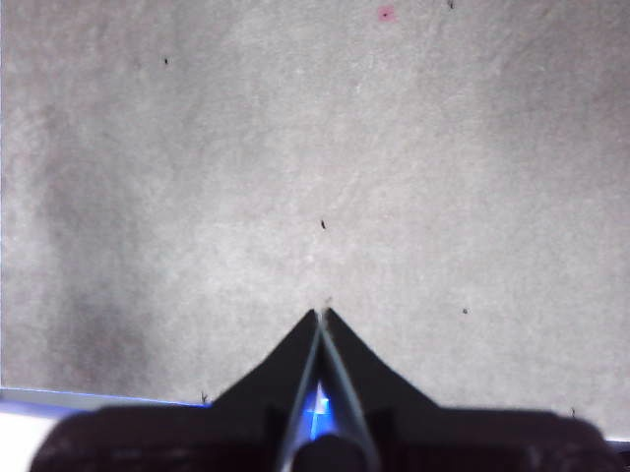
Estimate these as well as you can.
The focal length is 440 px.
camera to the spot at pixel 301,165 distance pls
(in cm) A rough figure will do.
About 30 cm
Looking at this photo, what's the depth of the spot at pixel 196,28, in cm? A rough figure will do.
About 32 cm
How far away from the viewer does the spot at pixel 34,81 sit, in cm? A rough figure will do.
About 37 cm
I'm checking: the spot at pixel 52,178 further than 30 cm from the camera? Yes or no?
Yes
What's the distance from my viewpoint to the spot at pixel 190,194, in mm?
About 331 mm
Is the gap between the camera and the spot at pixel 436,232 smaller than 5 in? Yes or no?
No
